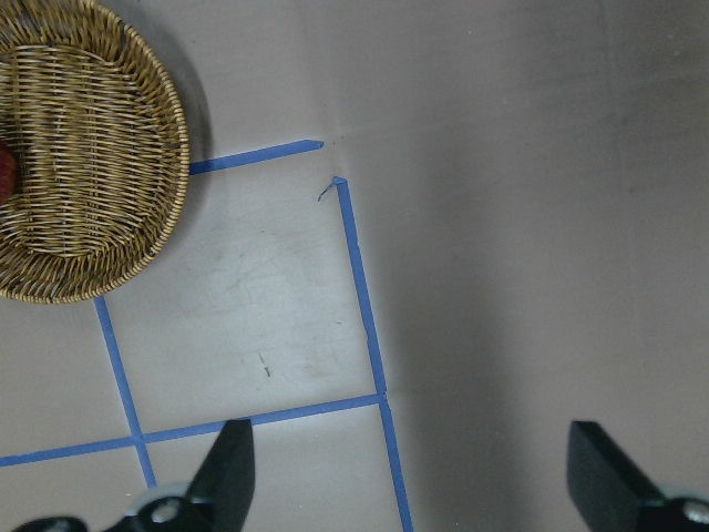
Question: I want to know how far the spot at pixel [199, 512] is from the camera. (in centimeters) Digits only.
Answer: 10.0

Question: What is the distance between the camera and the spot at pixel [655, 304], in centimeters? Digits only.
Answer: 46.5

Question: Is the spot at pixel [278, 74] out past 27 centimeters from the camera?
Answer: Yes

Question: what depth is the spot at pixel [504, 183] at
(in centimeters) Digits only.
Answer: 44.6

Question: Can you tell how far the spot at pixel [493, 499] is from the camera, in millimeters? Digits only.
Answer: 507

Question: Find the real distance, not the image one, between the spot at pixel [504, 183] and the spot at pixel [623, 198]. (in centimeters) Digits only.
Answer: 10.4

